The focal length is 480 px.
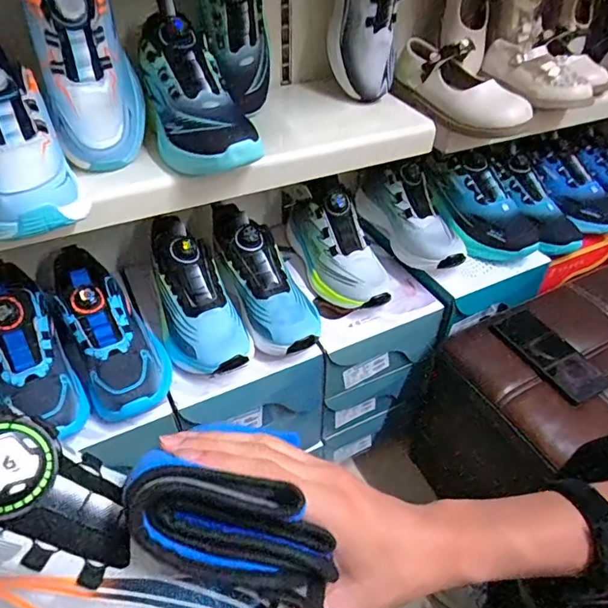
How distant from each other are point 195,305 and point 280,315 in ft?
0.37

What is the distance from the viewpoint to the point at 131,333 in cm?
59.1

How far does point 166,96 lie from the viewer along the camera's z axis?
1.631 feet

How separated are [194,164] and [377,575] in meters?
0.40

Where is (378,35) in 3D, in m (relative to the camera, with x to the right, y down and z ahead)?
(0.096, -0.344, 0.613)

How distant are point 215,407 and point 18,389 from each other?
31.5cm

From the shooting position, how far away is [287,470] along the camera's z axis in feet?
0.88

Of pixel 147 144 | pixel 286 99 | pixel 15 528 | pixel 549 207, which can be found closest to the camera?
pixel 15 528

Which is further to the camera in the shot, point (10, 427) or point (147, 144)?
point (147, 144)

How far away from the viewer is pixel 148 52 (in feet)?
1.64

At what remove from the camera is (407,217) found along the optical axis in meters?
0.73

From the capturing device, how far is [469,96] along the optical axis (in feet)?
2.18

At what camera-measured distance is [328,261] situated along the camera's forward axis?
0.72m

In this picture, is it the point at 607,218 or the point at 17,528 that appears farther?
the point at 607,218

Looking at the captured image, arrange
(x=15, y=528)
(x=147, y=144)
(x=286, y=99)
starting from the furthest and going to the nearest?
(x=286, y=99) > (x=147, y=144) > (x=15, y=528)

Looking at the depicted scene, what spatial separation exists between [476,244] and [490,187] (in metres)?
0.10

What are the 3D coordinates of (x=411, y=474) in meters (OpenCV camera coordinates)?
(0.206, 0.326, 0.919)

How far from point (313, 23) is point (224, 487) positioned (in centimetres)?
64.0

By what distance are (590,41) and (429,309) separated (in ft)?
1.89

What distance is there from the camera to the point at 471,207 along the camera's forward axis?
0.79 metres

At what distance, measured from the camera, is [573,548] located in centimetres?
28.7

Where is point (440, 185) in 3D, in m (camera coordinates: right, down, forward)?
(0.234, -0.202, 0.820)

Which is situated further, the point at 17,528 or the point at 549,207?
the point at 549,207
